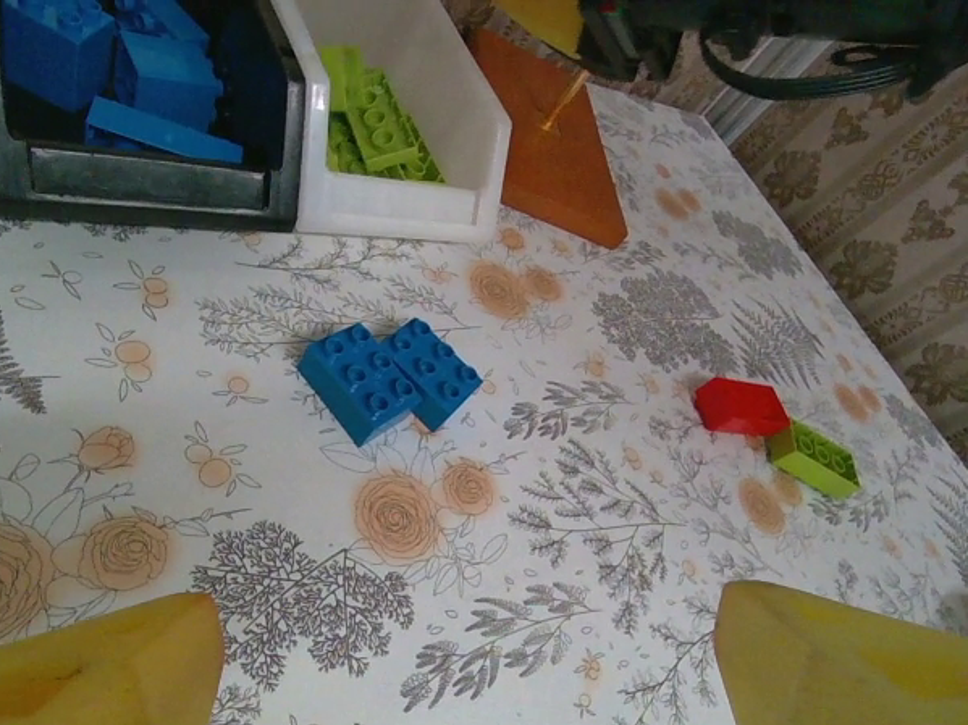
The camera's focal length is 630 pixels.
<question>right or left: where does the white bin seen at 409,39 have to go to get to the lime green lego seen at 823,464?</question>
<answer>Right.</answer>
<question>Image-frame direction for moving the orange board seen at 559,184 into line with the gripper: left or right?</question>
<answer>Left.</answer>
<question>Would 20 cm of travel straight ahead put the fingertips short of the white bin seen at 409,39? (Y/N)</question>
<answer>Y.</answer>
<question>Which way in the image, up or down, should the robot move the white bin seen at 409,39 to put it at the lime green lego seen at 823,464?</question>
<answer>Down.</answer>
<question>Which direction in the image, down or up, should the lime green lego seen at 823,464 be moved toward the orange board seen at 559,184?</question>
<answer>Up.</answer>
